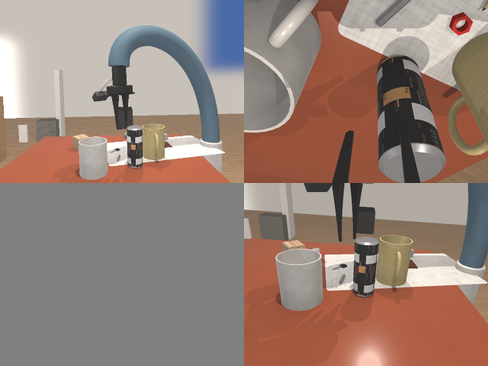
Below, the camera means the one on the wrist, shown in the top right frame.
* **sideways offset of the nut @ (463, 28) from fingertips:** Right by 9.3 centimetres
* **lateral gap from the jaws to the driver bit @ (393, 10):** Right by 1.6 centimetres
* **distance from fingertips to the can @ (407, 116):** 3.5 centimetres
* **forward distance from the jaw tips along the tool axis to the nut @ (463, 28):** 12.3 centimetres
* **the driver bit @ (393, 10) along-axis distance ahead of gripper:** 11.8 centimetres
